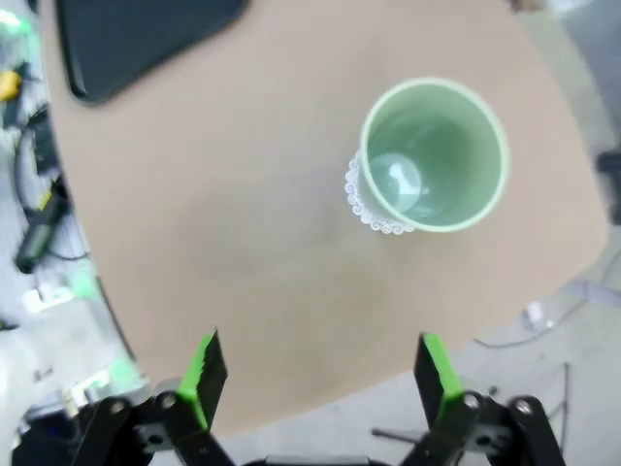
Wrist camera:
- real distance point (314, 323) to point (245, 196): 15 cm
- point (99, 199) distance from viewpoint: 36 cm
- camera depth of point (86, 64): 35 cm
